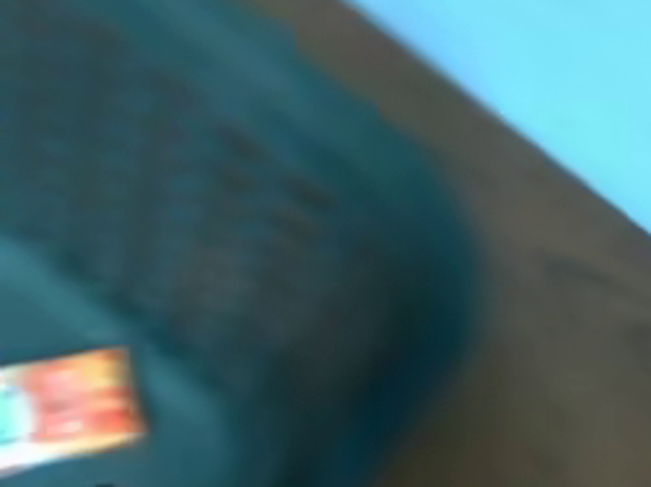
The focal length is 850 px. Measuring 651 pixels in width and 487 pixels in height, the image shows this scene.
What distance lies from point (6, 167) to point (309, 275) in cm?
19.9

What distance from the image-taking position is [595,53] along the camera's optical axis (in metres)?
0.620

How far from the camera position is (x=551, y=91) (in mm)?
669

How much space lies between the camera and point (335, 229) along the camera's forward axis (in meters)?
0.340

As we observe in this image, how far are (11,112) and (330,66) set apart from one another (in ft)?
1.055

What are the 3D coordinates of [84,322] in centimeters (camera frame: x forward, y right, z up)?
(51.1, -13.5, -4.5)

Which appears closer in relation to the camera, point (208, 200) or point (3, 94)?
point (208, 200)

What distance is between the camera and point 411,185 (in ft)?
1.011

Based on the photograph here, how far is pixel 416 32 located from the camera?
716mm

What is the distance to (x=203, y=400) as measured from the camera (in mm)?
497

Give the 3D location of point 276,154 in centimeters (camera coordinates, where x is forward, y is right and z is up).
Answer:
(33.7, -1.8, 3.5)

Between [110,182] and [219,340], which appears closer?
[110,182]

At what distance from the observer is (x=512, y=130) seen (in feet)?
2.366

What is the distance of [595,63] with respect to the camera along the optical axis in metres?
0.627

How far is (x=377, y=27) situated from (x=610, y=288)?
0.303 metres

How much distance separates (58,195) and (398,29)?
14.37 inches
